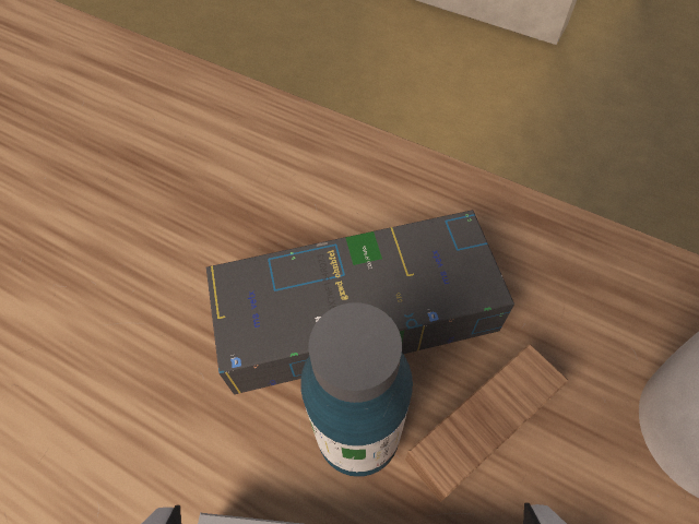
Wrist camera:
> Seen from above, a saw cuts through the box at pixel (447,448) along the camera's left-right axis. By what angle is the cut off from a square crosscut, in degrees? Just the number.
53
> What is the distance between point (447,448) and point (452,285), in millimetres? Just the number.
80
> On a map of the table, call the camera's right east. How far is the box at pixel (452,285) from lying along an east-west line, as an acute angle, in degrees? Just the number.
14
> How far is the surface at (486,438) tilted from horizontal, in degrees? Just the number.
0
